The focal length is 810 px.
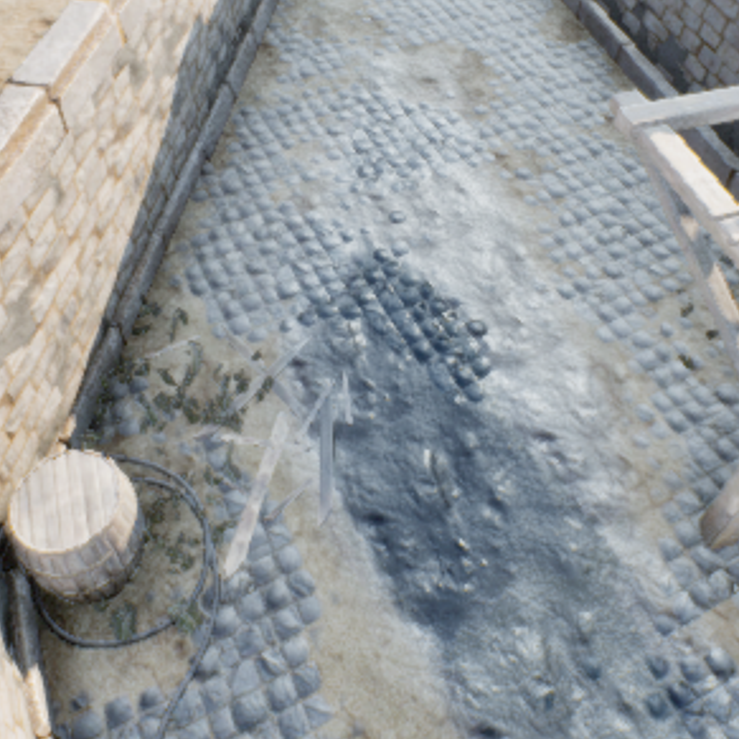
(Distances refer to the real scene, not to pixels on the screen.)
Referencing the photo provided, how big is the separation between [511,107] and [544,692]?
26.3ft

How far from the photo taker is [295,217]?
34.7 ft

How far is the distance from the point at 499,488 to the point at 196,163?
5832 mm

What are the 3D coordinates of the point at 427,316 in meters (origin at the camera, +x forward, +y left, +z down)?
(9.71, -0.70, -0.69)

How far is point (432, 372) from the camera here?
366 inches

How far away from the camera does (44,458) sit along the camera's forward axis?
7.40 metres

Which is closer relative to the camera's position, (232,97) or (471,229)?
(471,229)

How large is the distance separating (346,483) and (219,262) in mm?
3340

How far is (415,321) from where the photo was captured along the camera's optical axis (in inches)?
381

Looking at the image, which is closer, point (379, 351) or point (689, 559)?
point (689, 559)

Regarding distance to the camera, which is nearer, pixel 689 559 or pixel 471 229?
pixel 689 559

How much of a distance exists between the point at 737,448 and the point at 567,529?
2136mm

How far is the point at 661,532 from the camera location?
27.3 ft

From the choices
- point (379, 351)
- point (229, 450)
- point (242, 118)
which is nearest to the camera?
point (229, 450)

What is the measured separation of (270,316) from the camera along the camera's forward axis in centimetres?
968

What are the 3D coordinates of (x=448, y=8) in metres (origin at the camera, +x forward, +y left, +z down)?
(13.48, -1.40, -6.42)

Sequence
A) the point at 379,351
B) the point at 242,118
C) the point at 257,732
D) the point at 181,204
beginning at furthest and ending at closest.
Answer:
the point at 242,118
the point at 181,204
the point at 379,351
the point at 257,732

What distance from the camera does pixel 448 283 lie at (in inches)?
394

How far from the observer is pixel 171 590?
7969 mm

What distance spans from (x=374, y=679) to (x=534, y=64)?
371 inches

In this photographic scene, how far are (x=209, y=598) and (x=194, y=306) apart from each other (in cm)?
338

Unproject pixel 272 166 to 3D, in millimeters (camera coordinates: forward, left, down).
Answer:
(11116, 1356, -2891)

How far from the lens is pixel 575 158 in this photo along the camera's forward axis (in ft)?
37.1
